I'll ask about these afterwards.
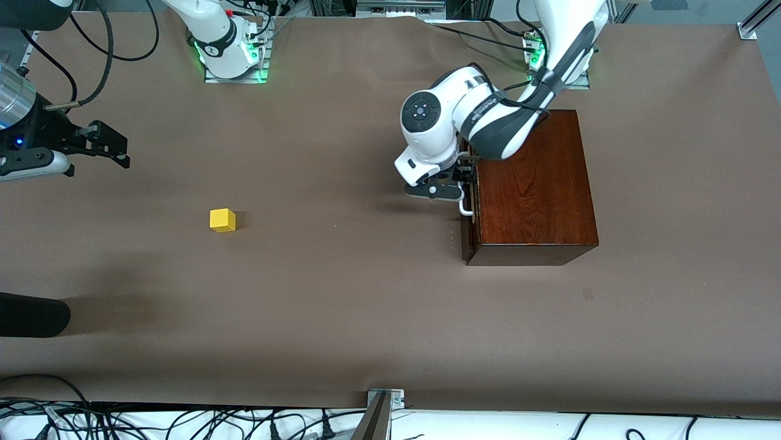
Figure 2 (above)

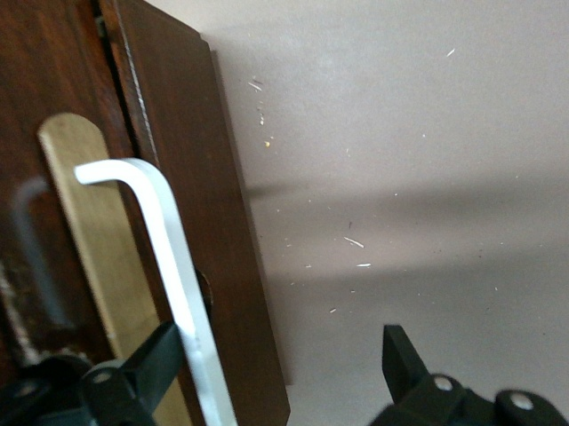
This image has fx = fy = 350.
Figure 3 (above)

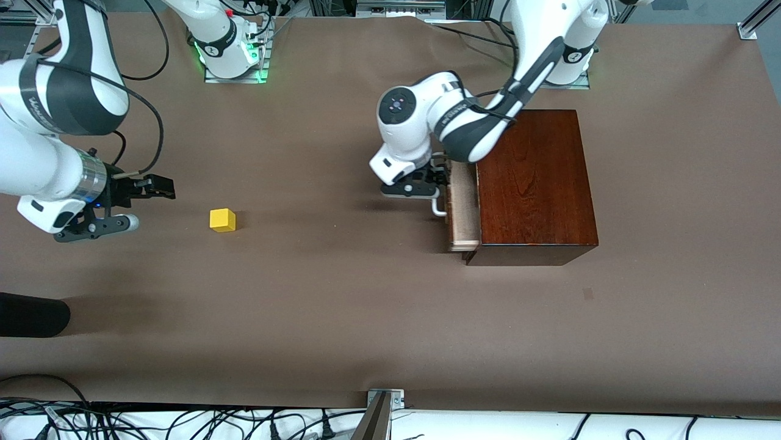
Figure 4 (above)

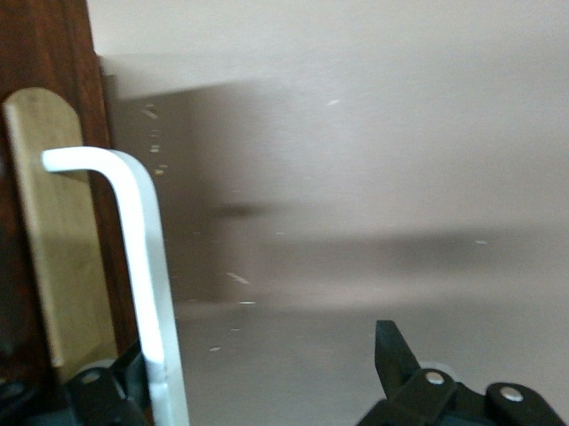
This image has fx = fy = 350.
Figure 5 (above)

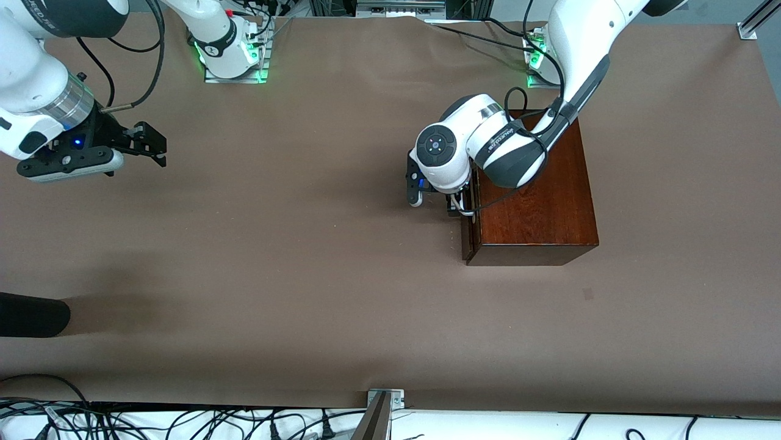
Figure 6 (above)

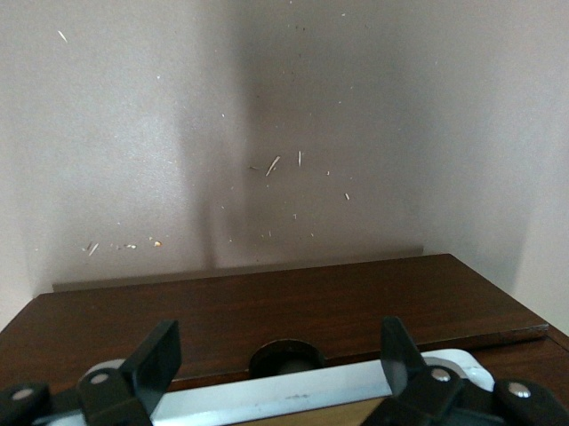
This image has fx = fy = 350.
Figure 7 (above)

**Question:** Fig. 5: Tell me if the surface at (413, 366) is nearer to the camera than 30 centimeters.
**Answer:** Yes.

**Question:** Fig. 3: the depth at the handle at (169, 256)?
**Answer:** Around 13.6 centimeters.

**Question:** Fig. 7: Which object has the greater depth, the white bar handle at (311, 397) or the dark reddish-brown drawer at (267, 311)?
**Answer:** The dark reddish-brown drawer.

